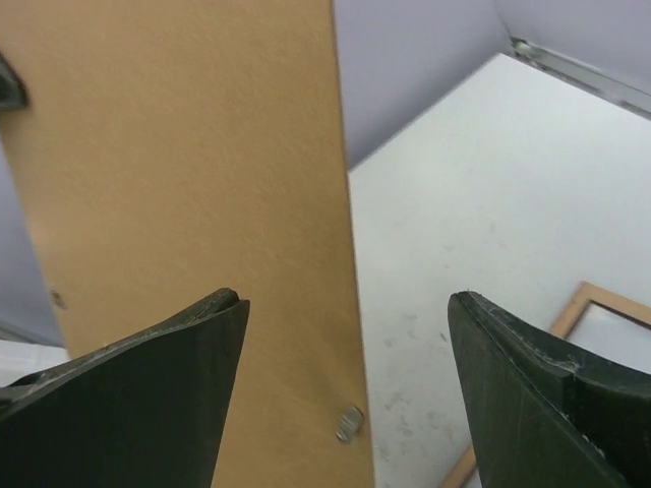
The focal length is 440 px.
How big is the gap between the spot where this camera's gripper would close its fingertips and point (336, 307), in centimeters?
2.3

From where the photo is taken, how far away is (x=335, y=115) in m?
0.144

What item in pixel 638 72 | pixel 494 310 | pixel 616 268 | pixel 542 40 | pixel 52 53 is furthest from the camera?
pixel 542 40

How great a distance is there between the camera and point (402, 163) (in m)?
0.723

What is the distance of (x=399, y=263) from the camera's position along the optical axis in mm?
606

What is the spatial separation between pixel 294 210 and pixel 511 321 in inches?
3.61

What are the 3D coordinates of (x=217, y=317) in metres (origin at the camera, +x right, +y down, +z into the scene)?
(-0.029, 0.020, 0.122)

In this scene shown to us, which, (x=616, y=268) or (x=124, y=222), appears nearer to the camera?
(x=124, y=222)

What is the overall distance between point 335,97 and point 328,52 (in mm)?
14

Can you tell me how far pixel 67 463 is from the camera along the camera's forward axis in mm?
64

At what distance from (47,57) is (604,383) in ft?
0.953

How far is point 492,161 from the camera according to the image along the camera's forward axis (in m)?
0.610

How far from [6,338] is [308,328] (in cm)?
82.3

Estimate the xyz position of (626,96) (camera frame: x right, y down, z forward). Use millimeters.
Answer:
(401, -198, 557)

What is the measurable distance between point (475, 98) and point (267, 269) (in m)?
0.637

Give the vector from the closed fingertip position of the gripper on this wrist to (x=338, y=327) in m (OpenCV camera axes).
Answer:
(-0.002, 0.015, 0.024)

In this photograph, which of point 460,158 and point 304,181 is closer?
point 304,181

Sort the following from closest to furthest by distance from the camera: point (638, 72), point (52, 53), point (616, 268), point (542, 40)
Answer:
point (52, 53) < point (616, 268) < point (638, 72) < point (542, 40)

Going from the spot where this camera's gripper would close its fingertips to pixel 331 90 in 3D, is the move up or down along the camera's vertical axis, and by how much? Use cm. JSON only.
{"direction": "up", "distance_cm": 6.7}

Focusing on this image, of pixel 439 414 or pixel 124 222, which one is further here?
pixel 439 414

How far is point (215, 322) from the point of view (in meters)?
0.121

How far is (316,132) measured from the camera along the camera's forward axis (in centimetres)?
15.1

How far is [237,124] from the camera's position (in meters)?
0.174

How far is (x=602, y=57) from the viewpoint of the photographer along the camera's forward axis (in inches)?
22.85

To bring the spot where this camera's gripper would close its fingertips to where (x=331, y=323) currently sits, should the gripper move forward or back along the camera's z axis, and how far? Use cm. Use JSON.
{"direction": "forward", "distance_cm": 2.6}

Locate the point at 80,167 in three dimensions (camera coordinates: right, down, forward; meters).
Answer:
(-0.140, -0.044, 0.261)

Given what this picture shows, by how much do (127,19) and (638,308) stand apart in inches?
17.77
